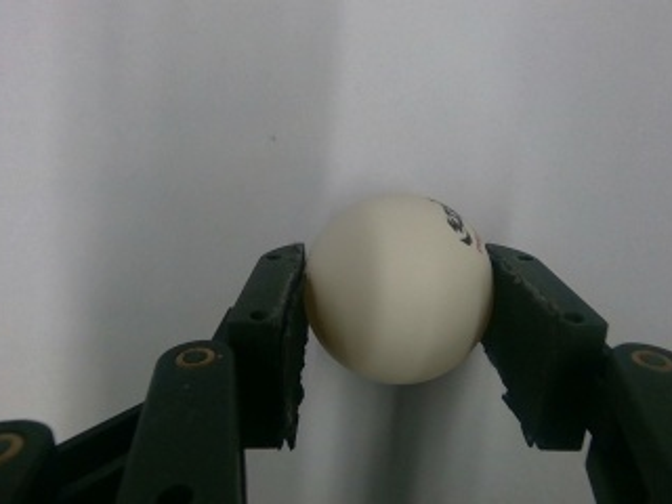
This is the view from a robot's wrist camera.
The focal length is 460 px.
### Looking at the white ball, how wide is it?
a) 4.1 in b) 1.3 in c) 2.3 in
b) 1.3 in

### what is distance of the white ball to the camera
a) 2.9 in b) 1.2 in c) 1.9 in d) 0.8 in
a) 2.9 in

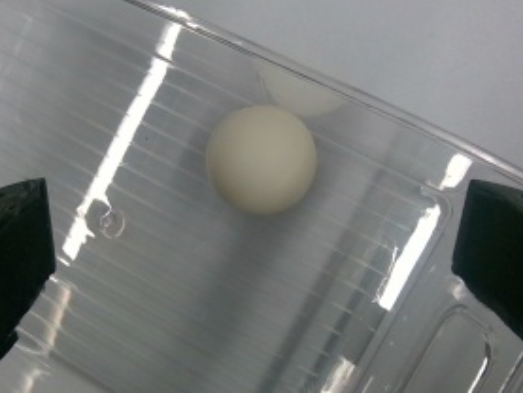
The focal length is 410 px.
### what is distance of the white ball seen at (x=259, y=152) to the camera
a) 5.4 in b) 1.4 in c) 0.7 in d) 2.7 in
a) 5.4 in

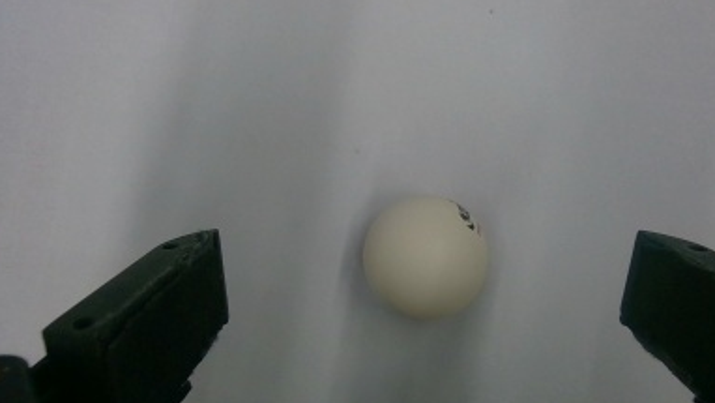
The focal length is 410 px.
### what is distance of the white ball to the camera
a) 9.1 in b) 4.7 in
b) 4.7 in

